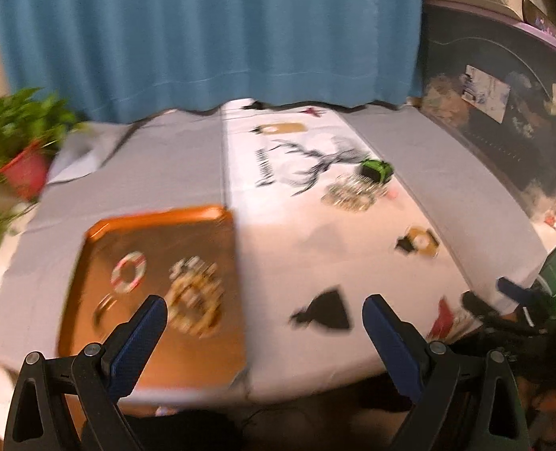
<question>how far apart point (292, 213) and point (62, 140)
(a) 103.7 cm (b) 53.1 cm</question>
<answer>(b) 53.1 cm</answer>
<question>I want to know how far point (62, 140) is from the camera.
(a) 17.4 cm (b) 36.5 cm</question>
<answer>(b) 36.5 cm</answer>
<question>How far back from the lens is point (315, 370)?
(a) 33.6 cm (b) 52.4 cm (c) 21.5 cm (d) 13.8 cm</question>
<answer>(c) 21.5 cm</answer>
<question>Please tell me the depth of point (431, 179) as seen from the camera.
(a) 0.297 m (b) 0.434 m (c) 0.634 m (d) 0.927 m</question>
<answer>(b) 0.434 m</answer>
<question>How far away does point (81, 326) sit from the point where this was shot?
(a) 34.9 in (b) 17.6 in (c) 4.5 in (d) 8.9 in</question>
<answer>(d) 8.9 in</answer>
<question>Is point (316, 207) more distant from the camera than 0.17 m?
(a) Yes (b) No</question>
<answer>(a) Yes</answer>
